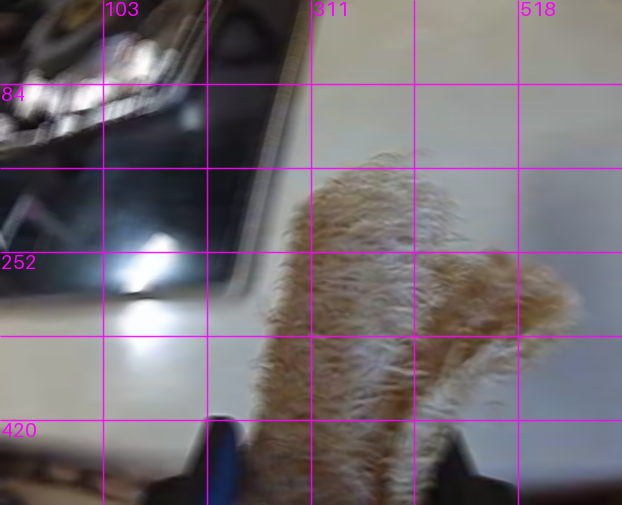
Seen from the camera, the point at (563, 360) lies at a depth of 17.2 centimetres.
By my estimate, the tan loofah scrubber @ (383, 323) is 11.0 centimetres from the camera.
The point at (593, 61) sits 23.3 centimetres from the camera.
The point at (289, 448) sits 10.9 centimetres from the camera.
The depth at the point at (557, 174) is 20.9 centimetres.
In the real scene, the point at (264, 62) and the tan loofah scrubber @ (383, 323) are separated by 23.6 centimetres, point to point.
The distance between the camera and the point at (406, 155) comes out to 24.1 centimetres.
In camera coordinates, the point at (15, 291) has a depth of 29.3 centimetres.
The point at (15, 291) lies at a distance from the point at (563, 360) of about 27.8 centimetres.
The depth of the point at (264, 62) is 30.9 centimetres.
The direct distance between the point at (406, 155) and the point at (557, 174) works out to 6.5 centimetres.
